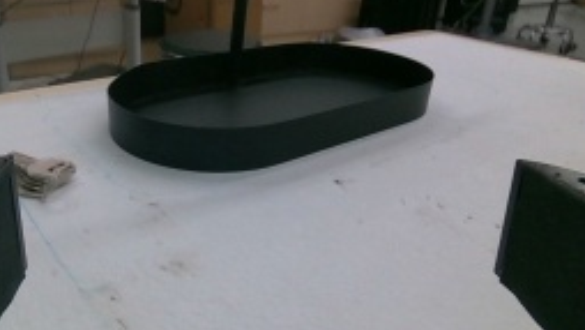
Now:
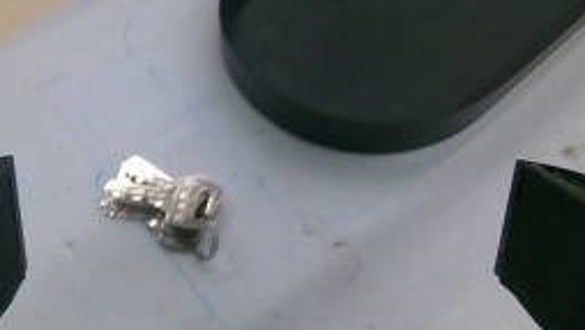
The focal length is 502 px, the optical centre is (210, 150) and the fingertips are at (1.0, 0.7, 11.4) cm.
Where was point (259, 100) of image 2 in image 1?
[125, 140]
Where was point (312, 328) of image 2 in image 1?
[111, 240]
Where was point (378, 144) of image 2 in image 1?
[205, 161]
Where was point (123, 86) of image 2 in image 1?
[31, 131]
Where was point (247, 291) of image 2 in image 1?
[69, 219]
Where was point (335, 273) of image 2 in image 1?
[143, 216]
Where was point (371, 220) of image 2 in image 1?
[183, 197]
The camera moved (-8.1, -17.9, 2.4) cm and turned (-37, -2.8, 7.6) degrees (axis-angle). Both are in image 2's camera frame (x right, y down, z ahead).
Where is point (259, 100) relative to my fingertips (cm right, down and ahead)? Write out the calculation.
Same point in image 1: (125, 140)
Lens distortion: small
With the camera's turn undone = (125, 140) rotated by (37, 2.8, -7.6) degrees = (106, -226)
Disparity in y = -226 - 100 = -326 px
Pixels from centre = -226 - 150 = -376 px
Depth = (focal length · move down - pixels from centre · move ahead) / disparity = (502 · (-17.9) - (-376) · 2.4) / (-326) = (-8985.8 - (-902.4)) / (-326) = -8083.4 / (-326) = 24.8 cm
Right of the camera = (x - centre x) · depth / focal length = (259 - 210) · 24.8 / 502 = 2.4 cm
Down from the camera = (y - centre y) · depth / focal length = (100 - 150) · 24.8 / 502 = -2.5 cm
From the fingertips = (right, down, depth) - fingertips = (2.4, -2.5, 24.8) - (1.0, 0.7, 11.4) = (1.4, -3.2, 13.4) cm
Is that point where the fingertips would close? no
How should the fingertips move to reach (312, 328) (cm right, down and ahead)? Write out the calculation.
Same point in image 1: (111, 240)
Lens distortion: small
With the camera's turn undone = (111, 240) rotated by (37, 2.8, -7.6) degrees = (119, -90)
Disparity in y = -90 - 328 = -418 px
Pixels from centre = -90 - 150 = -240 px
Depth = (focal length · move down - pixels from centre · move ahead) / disparity = (502 · (-17.9) - (-240) · 2.4) / (-418) = (-8985.8 - (-576)) / (-418) = -8409.8 / (-418) = 20.1 cm
Right of the camera = (x - centre x) · depth / focal length = (312 - 210) · 20.1 / 502 = 4.1 cm
Down from the camera = (y - centre y) · depth / focal length = (328 - 150) · 20.1 / 502 = 7.1 cm
From the fingertips = (right, down, depth) - fingertips = (4.1, 7.1, 20.1) - (1.0, 0.7, 11.4) = (3.1, 6.4, 8.7) cm
Is that point where the fingertips would close? no
